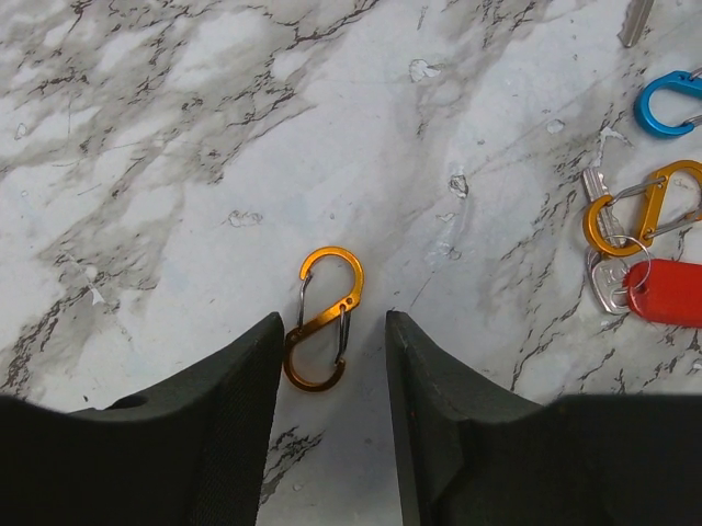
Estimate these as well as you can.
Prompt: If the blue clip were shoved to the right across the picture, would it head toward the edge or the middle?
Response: the edge

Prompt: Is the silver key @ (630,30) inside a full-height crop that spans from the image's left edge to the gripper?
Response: no

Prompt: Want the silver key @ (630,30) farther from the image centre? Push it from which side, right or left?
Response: left

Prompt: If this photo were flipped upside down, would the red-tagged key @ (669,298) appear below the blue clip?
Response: no

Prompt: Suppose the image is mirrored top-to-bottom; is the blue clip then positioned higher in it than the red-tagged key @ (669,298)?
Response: no

